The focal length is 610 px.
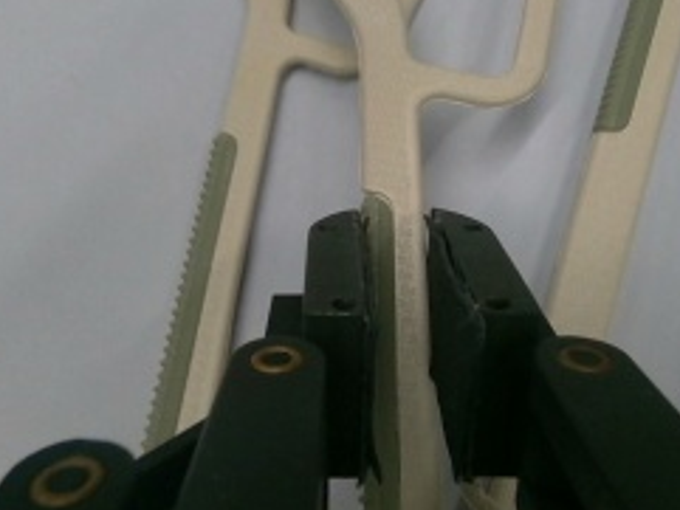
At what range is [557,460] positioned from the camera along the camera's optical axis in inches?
2.72

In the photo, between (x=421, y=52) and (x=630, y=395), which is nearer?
(x=630, y=395)

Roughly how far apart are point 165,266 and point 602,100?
0.098 m

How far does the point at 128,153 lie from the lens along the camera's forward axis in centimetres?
13.7

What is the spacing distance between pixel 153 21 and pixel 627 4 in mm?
110

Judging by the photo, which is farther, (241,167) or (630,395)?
(241,167)

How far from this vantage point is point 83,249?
13.1cm

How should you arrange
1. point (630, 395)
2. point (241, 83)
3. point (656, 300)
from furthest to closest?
point (241, 83)
point (656, 300)
point (630, 395)

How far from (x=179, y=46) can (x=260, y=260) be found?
58 mm

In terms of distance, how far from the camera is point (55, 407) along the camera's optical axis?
0.401 ft

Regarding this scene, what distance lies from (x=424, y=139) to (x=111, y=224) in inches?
2.74

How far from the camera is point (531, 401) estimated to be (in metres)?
0.071

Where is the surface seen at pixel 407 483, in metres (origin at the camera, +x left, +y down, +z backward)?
(-0.009, 0.031, -0.086)

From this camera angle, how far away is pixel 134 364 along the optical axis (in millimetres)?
123

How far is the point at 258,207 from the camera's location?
0.130m

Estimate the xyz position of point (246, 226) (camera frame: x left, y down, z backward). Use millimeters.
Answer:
(19, -6, -127)

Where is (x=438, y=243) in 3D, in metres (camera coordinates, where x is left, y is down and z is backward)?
(-0.015, -0.002, -0.091)

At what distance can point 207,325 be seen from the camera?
0.397ft

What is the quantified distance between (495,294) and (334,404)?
0.025 metres

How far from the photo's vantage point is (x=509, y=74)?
129 millimetres

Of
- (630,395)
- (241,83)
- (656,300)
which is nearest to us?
(630,395)

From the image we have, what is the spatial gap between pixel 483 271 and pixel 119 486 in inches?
2.00

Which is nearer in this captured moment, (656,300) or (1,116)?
(656,300)
